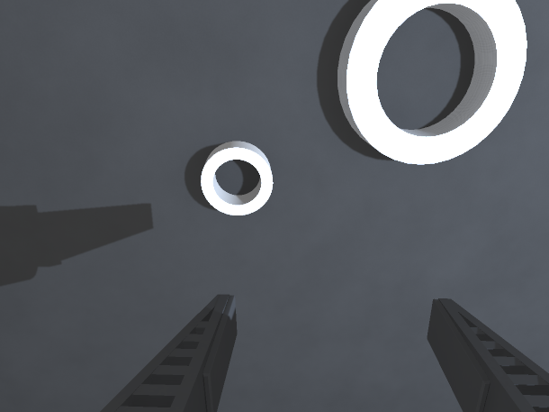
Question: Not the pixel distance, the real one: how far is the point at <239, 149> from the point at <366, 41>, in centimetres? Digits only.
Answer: 9.9

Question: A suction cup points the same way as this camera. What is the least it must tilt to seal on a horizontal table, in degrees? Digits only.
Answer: 23

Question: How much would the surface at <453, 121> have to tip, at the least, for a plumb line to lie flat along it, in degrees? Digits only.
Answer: 0

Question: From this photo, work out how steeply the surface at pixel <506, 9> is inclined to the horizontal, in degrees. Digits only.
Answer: 0

